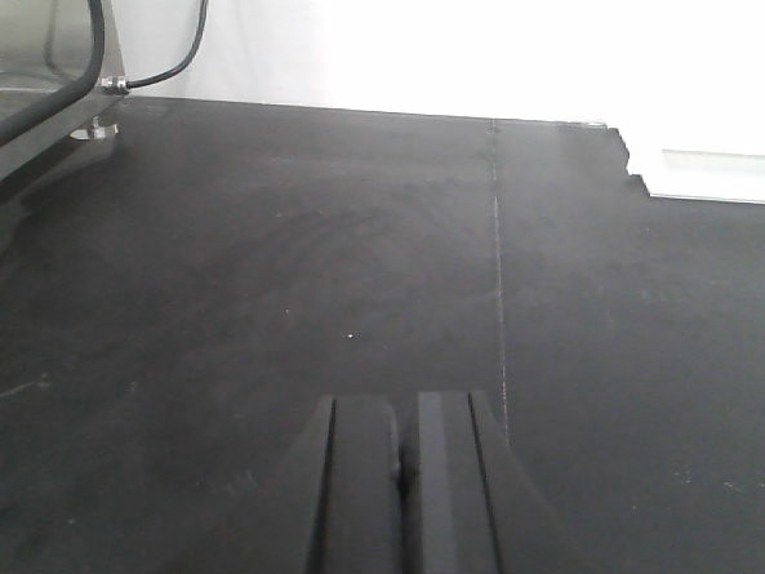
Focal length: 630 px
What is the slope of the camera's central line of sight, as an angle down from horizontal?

~33 deg

